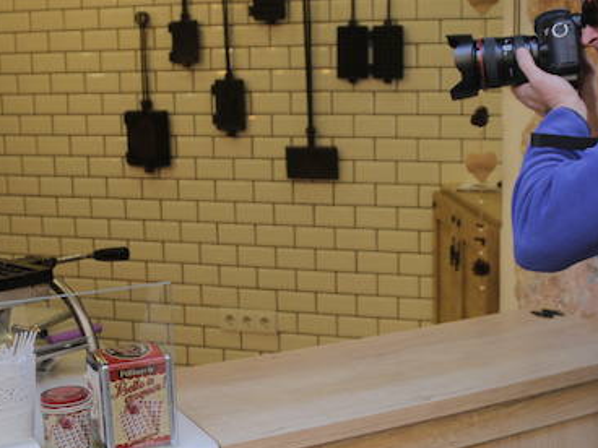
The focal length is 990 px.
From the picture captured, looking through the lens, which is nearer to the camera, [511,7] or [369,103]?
[511,7]

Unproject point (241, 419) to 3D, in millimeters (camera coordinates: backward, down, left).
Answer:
(-1831, 356, 102)

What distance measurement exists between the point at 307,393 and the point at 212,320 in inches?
114

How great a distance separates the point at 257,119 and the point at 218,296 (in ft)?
2.86

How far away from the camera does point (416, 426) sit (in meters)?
1.90

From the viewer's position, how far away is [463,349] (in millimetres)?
2206

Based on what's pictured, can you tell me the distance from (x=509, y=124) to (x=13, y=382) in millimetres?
1424

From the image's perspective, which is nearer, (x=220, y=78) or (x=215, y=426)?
(x=215, y=426)

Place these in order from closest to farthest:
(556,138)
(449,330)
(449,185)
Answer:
(556,138) < (449,330) < (449,185)

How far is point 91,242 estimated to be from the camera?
16.5 feet

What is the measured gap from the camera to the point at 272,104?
4.51 m

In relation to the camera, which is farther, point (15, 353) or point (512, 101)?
point (512, 101)

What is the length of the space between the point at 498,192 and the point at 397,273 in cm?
79

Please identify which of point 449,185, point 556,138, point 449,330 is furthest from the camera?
point 449,185

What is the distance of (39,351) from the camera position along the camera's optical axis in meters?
1.78

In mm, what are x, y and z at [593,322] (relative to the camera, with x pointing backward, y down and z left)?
(-2374, 241, -722)

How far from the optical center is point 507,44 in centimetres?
174

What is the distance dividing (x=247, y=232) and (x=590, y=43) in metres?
3.03

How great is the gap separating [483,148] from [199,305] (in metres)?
1.59

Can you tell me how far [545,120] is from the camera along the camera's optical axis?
65.3 inches

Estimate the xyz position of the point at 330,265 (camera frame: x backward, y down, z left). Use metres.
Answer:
(-4.51, 0.19, -0.15)

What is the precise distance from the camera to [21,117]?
16.8 feet

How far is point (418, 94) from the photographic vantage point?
4.25 m
